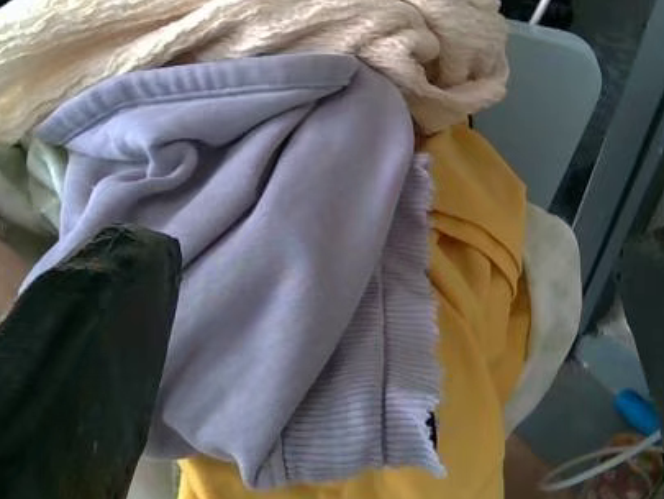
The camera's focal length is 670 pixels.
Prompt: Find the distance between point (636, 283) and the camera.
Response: ~9.9cm

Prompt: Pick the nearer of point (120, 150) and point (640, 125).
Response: point (120, 150)

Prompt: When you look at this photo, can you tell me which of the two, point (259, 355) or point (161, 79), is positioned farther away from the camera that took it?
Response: point (161, 79)

